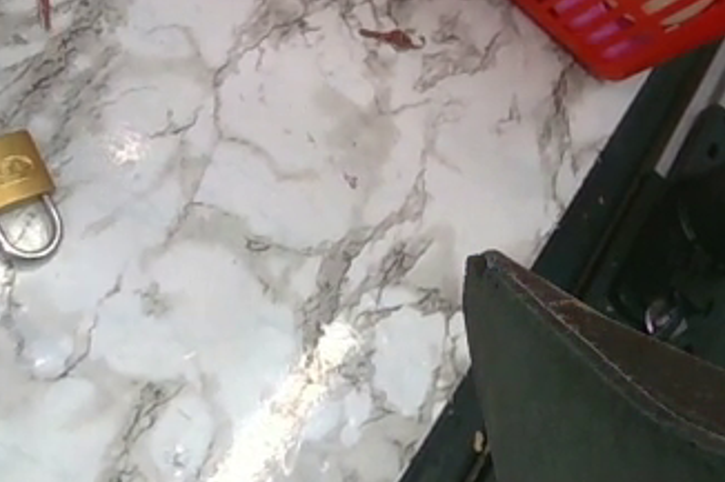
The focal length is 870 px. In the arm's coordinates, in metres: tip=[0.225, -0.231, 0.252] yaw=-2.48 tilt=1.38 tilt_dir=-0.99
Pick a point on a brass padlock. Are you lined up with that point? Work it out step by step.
Brass padlock: at (3, 174)
Going straight down, the gripper lands at: (17, 468)
Offset right in the image ≈ -0.023 m
Offset up in the image ≈ 0.118 m
Image right, in the arm's axes = (cos(yaw), sin(yaw)) = (cos(-2.48), sin(-2.48)) = (-0.789, -0.614)
Image up, in the arm's axes = (-sin(yaw), cos(yaw)) = (0.614, -0.789)
Move = offset right * image right + offset up * image up = -0.023 * (-0.789, -0.614) + 0.118 * (0.614, -0.789) = (0.091, -0.079) m
New position = tip + move = (0.225, -0.231) + (0.091, -0.079) = (0.316, -0.310) m
Length of the move = sqrt(0.091^2 + (-0.079)^2) = 0.121 m
Lined up (within 0.02 m)? 0.121 >= 0.02, so no
